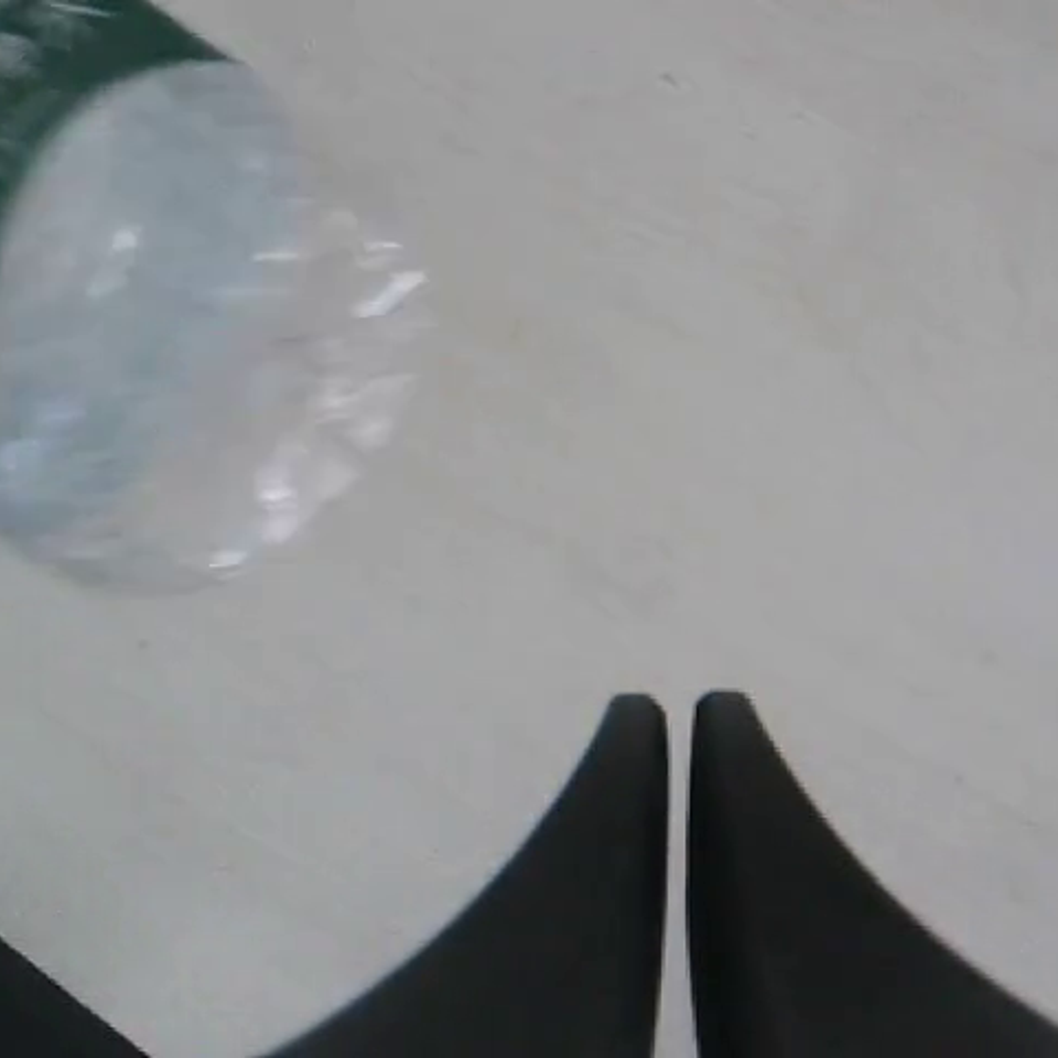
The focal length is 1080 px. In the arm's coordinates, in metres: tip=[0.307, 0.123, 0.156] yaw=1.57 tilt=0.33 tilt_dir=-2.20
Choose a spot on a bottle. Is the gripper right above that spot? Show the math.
Bottle: pixel (197, 320)
Where the gripper would land: (839, 512)
Error right in the image ≈ -0.184 m
Error up in the image ≈ 0.043 m
Image right, in the arm's axes = (cos(yaw), sin(yaw)) = (cos(1.57), sin(1.57)) = (0.001, 1.000)
Image up, in the arm's axes = (-sin(yaw), cos(yaw)) = (-1.000, 0.001)
Move = error right × image right + error up × image up = -0.184 × (0.001, 1.000) + 0.043 × (-1.000, 0.001) = (-0.043, -0.184) m
New position = tip + move = (0.307, 0.123) + (-0.043, -0.184) = (0.264, -0.061) m
Length of the move = √((-0.043)² + (-0.184)²) = 0.189 m
Lined up (within 0.02 m)? 0.189 ≥ 0.02, so no
